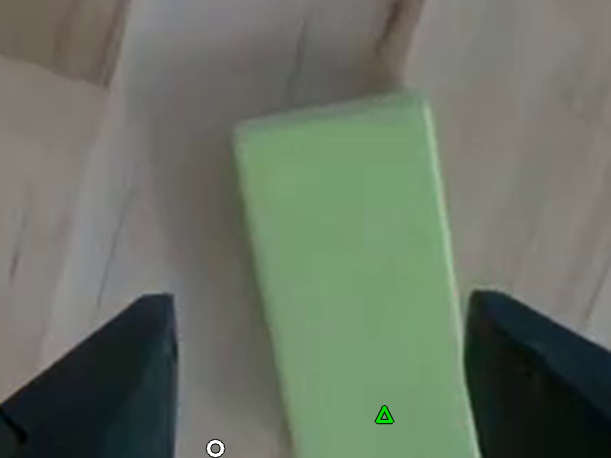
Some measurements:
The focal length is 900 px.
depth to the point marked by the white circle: 160 millimetres.
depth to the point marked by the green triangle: 146 millimetres.
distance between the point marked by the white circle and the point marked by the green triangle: 33 millimetres.
